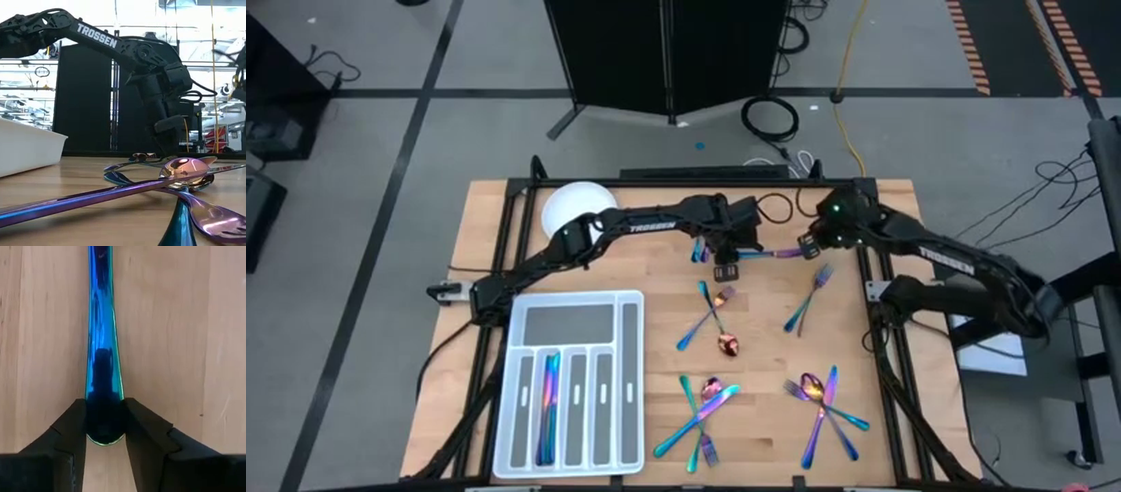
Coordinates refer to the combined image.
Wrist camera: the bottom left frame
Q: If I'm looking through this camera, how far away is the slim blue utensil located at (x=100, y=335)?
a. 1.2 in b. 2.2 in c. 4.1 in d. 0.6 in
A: c.
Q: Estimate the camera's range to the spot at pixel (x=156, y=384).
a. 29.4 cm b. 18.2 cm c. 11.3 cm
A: c.
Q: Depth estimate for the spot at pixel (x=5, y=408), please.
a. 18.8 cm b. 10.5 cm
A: b.
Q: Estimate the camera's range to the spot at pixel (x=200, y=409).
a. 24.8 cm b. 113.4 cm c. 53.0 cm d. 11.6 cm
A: d.
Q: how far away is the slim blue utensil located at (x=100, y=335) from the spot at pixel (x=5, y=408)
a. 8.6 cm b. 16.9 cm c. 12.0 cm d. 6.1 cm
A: d.
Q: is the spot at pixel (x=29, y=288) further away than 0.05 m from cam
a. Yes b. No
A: a.
